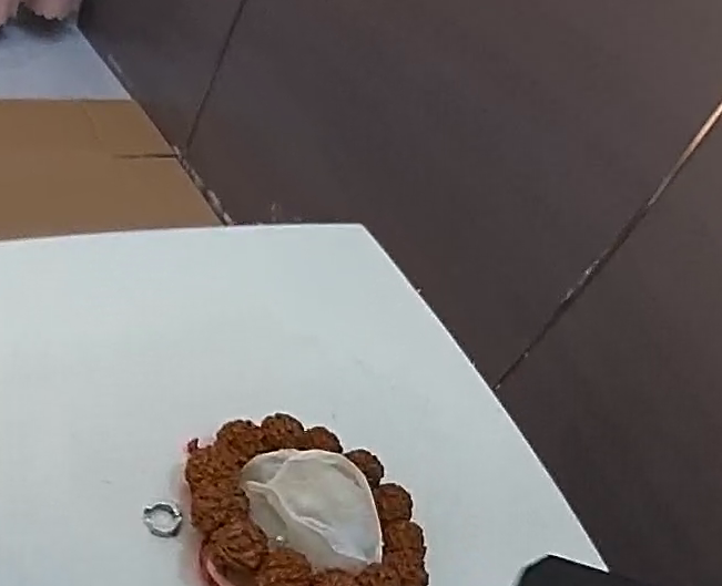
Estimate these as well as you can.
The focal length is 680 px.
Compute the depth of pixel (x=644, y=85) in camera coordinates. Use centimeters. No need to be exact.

Pixel (x=644, y=85) sits about 63 cm away.

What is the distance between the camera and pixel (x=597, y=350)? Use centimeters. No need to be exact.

Close to 69 cm.

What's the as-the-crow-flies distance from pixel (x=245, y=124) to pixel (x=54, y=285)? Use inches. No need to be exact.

I'd say 34 in.

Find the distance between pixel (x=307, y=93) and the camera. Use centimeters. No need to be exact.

Somewhere near 99 cm.

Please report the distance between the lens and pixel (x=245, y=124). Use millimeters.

That's 1102 mm.

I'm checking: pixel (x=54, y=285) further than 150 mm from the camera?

yes

